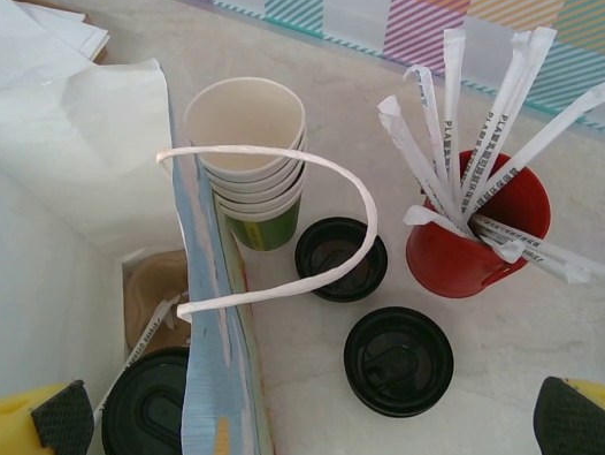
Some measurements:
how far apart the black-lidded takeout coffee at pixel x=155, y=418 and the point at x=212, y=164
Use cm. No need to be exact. 17
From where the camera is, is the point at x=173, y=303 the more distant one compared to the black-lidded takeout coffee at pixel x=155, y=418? yes
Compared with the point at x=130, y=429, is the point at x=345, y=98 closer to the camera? no
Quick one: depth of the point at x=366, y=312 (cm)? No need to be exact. 44
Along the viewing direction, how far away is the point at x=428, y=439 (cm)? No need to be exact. 39
